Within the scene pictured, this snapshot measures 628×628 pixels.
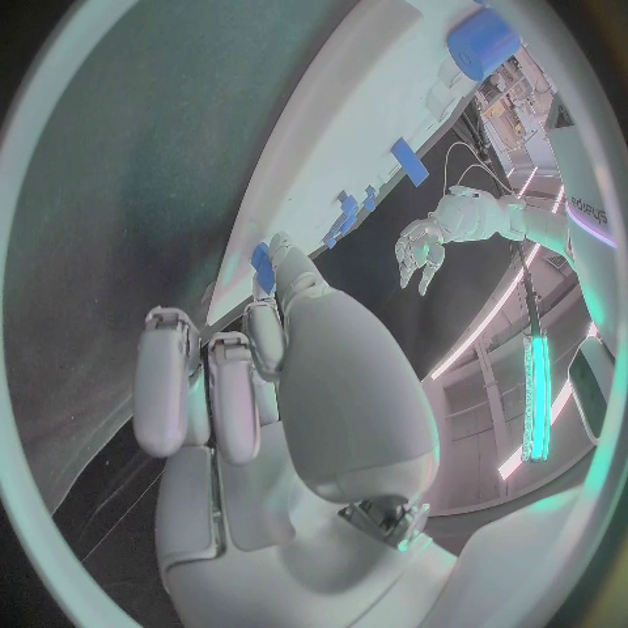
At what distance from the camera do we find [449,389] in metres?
2.272

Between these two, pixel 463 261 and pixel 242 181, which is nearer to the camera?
pixel 242 181

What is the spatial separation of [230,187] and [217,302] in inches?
3.95

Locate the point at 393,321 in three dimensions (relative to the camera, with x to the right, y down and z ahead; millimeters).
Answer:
(582, 42, 1120)

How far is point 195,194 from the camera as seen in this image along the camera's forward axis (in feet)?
0.161

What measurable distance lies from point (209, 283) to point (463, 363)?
362.7 centimetres

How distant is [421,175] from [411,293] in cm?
110.3

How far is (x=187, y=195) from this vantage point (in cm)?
4.6

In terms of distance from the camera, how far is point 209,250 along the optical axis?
83 mm

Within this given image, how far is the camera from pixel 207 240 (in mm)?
75

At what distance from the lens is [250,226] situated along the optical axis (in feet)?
0.284

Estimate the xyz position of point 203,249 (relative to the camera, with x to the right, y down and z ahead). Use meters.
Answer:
(-0.052, -0.026, 0.077)

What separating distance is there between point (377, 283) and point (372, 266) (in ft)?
0.312

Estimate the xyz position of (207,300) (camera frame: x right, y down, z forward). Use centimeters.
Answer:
(-7.8, -0.8, 12.5)

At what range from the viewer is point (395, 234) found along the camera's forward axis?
3.080ft

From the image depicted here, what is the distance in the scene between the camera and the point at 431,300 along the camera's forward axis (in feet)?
3.388

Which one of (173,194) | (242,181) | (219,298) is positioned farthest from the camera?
(219,298)

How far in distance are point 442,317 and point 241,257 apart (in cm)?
138.0

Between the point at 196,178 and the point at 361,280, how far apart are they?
1.113 meters

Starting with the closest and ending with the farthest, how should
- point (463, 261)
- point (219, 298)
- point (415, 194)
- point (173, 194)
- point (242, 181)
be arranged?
point (173, 194) → point (242, 181) → point (219, 298) → point (415, 194) → point (463, 261)

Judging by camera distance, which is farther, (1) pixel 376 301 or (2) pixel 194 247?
(1) pixel 376 301

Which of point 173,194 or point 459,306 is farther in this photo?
point 459,306

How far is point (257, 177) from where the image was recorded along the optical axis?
0.065 m
